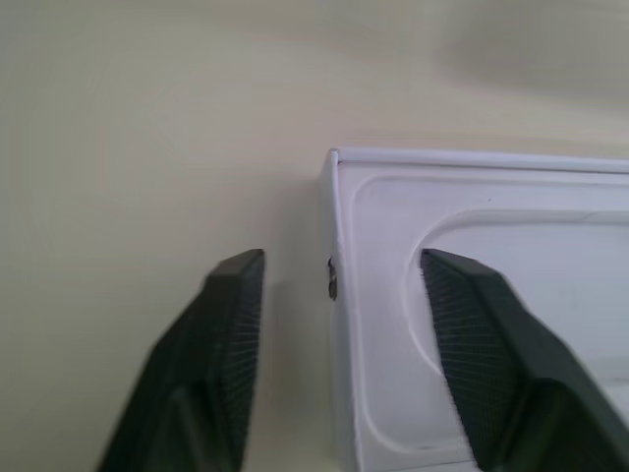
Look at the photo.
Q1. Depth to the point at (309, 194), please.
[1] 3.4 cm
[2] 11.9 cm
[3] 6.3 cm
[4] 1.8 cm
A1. 2

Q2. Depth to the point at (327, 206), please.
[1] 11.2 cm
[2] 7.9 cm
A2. 1

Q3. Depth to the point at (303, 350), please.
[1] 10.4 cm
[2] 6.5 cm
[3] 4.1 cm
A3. 1

